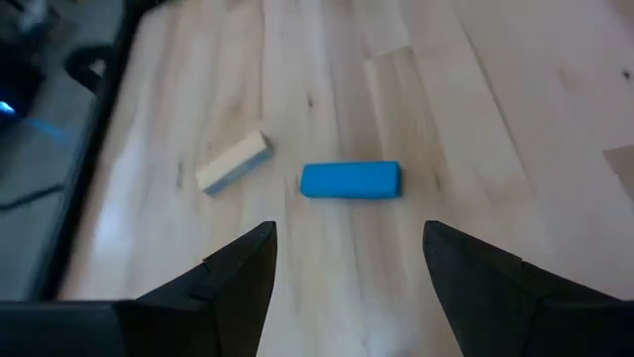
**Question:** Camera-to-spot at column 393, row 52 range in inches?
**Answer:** 11.5 inches

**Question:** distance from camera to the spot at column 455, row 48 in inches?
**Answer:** 10.6 inches

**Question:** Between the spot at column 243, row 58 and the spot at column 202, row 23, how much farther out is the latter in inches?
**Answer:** 2.9 inches

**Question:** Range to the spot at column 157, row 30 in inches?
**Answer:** 19.7 inches

